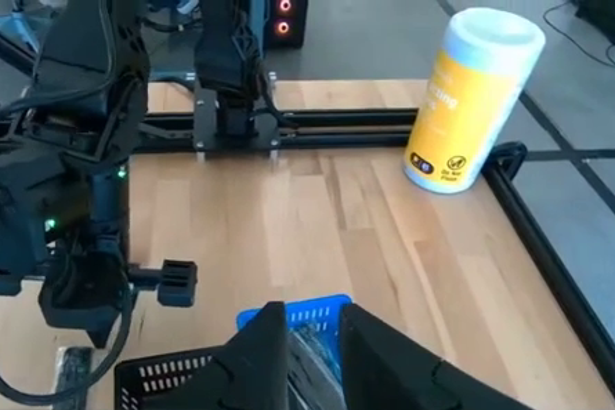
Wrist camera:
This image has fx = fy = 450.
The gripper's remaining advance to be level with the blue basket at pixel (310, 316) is 11.8 in.
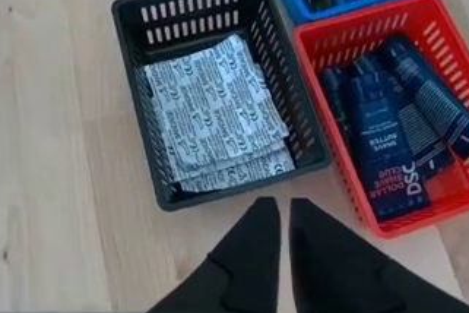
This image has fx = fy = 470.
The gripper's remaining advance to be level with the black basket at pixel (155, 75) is 9.9 in.
